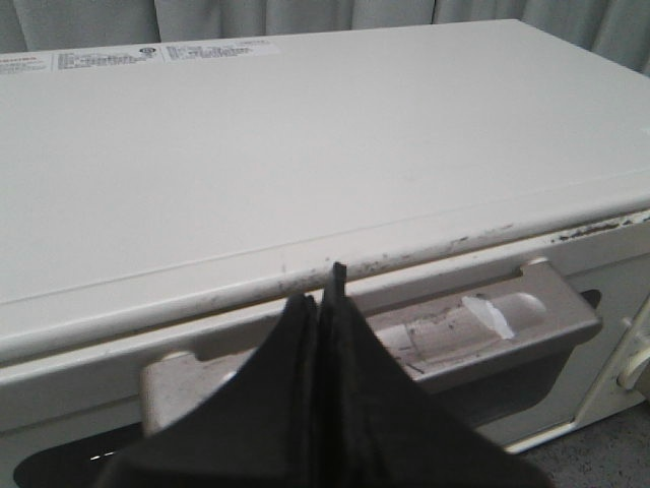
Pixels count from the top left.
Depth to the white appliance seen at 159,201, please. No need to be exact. 0.16 m
